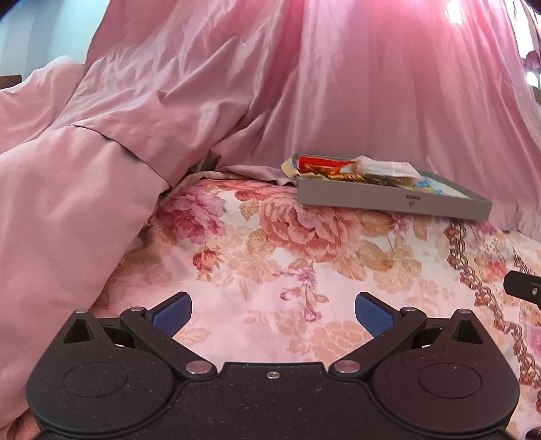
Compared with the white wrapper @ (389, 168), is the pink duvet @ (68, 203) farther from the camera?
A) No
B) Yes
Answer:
A
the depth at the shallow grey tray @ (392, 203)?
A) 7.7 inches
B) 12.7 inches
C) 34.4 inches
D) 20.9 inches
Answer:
B
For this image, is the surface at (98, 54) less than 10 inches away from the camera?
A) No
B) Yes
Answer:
A
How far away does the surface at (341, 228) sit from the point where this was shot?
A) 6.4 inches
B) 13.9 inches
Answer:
B
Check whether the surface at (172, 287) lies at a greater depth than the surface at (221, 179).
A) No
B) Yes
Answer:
A
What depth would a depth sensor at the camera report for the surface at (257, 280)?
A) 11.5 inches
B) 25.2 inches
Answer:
A
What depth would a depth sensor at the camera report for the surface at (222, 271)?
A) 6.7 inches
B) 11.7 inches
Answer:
B
